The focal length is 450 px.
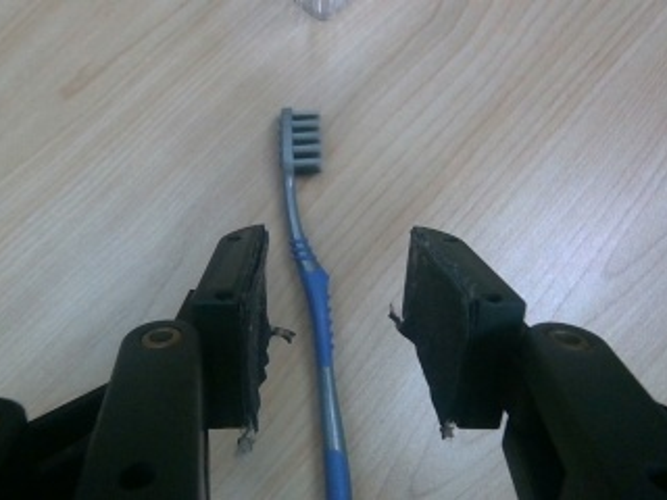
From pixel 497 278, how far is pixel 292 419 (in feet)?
0.395

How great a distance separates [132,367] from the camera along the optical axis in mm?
64

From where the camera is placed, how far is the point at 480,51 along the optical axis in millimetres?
205

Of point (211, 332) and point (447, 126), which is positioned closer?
point (211, 332)

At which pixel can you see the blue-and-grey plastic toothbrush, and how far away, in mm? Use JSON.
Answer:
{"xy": [309, 273], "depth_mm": 178}

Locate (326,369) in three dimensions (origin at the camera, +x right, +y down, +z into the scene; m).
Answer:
(-0.003, 0.046, 0.174)

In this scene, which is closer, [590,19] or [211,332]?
[211,332]

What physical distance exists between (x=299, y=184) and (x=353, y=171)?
0.024 m

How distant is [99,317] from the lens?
180 mm

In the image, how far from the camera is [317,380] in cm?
17.9

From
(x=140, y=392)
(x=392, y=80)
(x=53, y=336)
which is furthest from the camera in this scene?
(x=392, y=80)

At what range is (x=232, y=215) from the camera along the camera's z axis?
0.619 ft

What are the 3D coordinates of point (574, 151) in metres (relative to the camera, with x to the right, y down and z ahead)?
(0.101, -0.042, 0.200)

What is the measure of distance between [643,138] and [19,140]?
0.271 meters

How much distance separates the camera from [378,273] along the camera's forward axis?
188 millimetres

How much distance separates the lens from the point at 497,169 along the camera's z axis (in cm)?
19.7

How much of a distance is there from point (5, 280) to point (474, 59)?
0.736 feet

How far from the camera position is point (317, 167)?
0.608 ft
